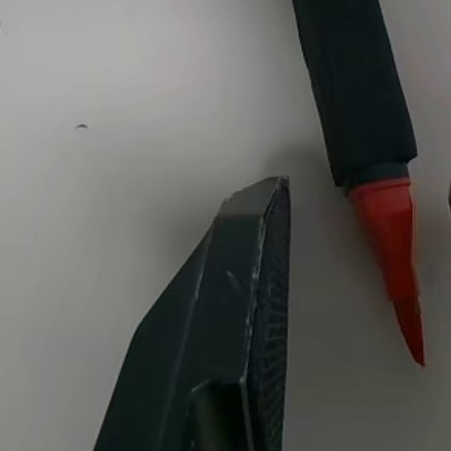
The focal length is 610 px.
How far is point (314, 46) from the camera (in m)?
0.113
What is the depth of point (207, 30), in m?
0.123
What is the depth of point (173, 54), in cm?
12.1
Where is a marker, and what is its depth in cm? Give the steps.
Location: (368, 133)
Edges: (310, 75), (392, 56)
Apparent size = √((392 - 310)² + (75 - 56)²) = 84 px
Actual size ≈ 1.6 cm
Depth = focal length · actual size / apparent size = 610 · 1.6 / 84 = 11.6 cm
